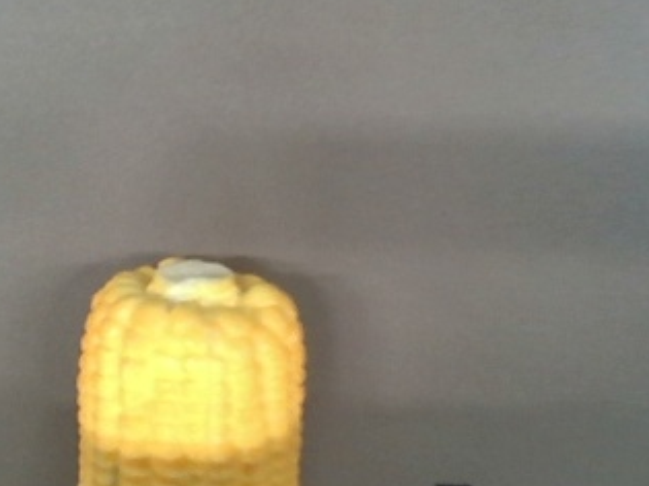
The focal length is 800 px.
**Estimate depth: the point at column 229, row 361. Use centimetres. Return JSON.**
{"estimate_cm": 16.3}

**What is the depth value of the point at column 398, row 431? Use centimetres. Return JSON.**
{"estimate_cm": 21.5}

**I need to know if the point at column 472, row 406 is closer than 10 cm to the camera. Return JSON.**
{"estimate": false}

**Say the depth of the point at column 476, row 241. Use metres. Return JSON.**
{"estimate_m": 0.206}

